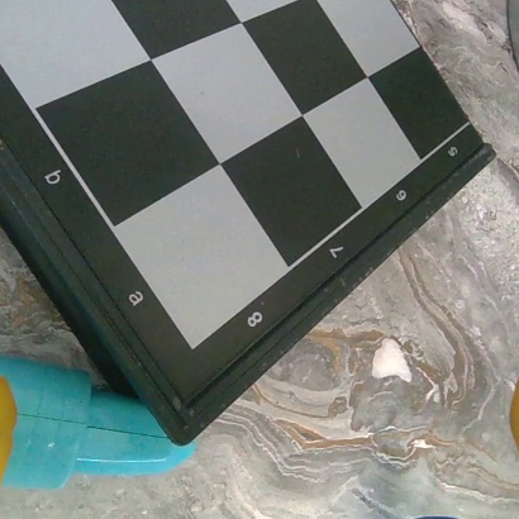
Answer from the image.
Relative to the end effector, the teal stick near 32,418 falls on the left.
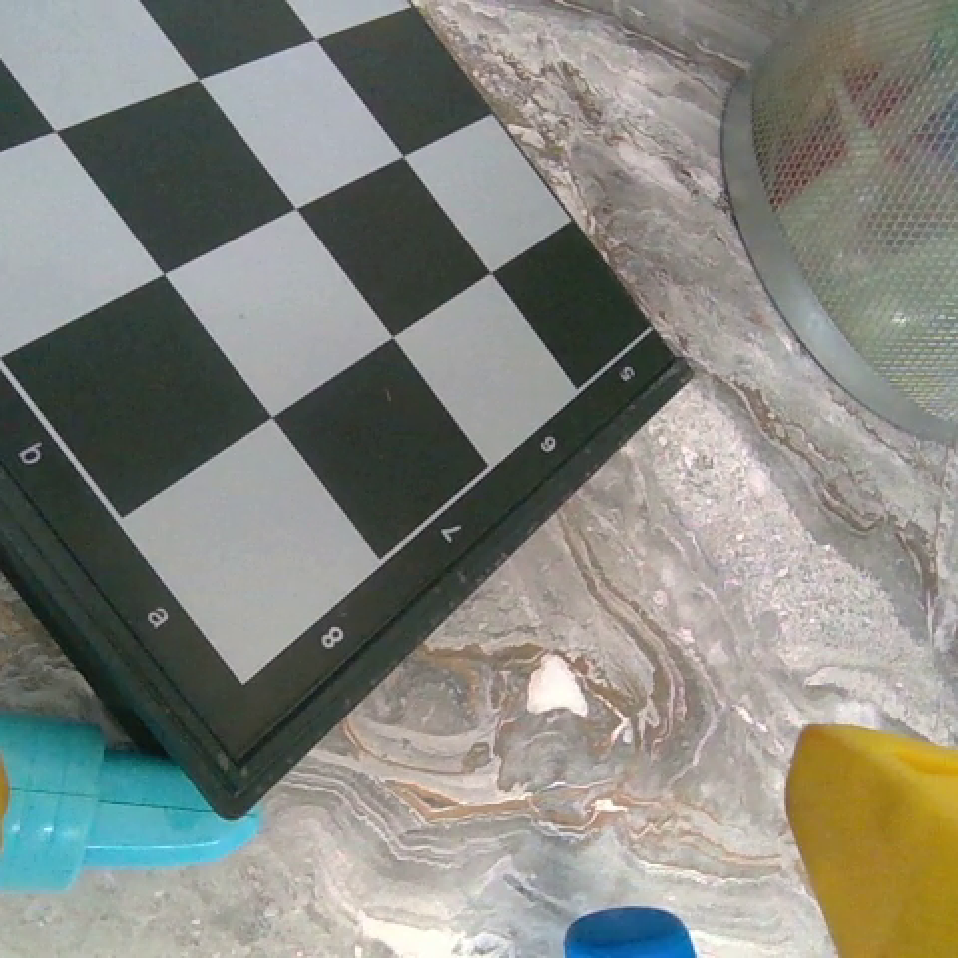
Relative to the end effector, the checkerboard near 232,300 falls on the left.
